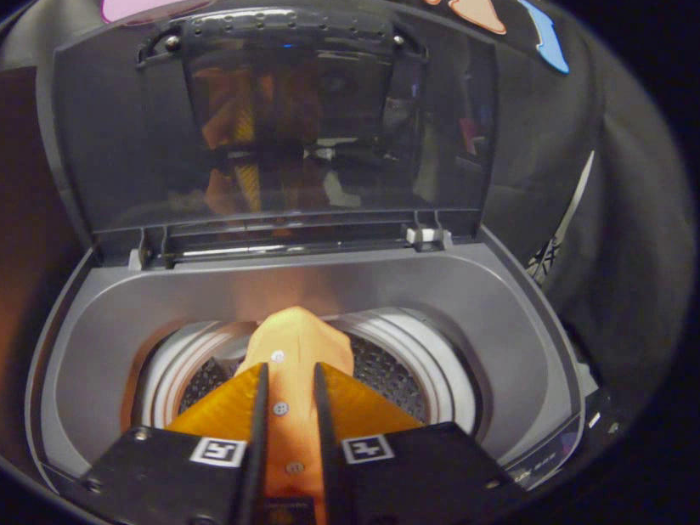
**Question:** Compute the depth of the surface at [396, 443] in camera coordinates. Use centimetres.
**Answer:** 6.4 cm

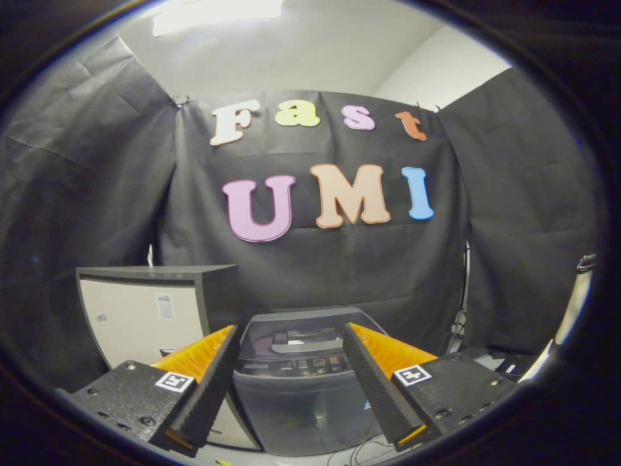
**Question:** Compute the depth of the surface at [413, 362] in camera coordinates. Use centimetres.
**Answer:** 7.9 cm

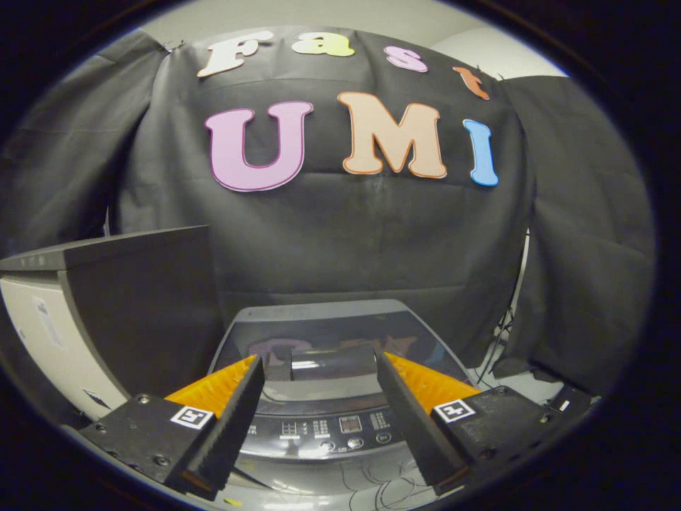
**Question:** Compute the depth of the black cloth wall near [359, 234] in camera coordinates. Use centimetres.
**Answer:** 50.3 cm

